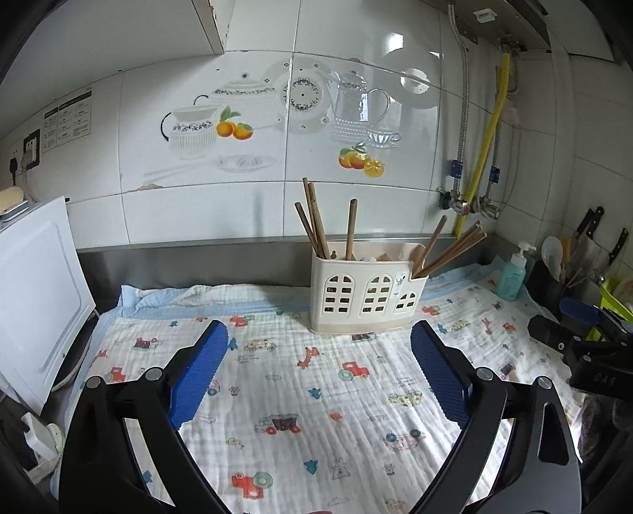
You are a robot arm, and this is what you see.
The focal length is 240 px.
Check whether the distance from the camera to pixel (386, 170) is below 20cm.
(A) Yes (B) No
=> B
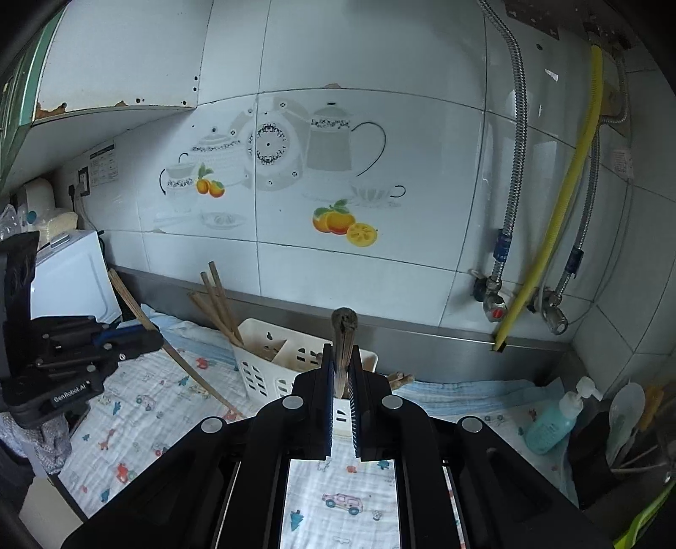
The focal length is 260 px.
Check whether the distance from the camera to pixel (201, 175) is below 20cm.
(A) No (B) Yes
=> A
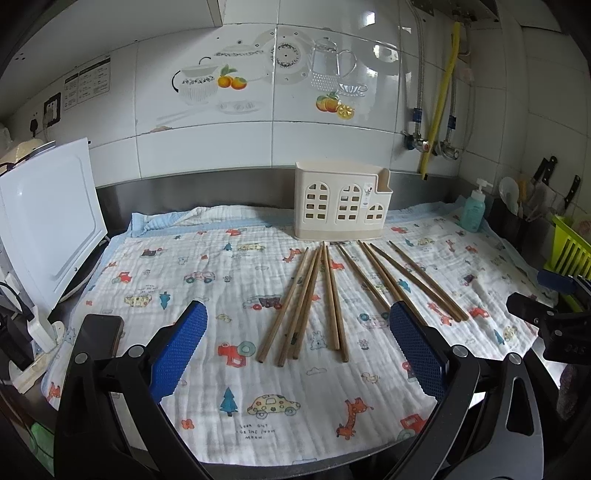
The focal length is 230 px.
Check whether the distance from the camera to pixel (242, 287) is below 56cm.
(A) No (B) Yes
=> B
